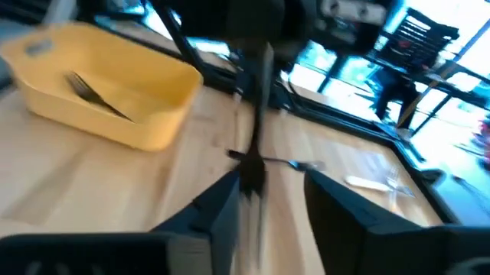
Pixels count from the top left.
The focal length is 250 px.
Does the end effector need a leftward or rightward shift to align with the fork near column 298, row 166? right
What's the approach-axis offset to the fork near column 298, row 166 from the fingertips? (Unit: cm) Just the number. 29.0
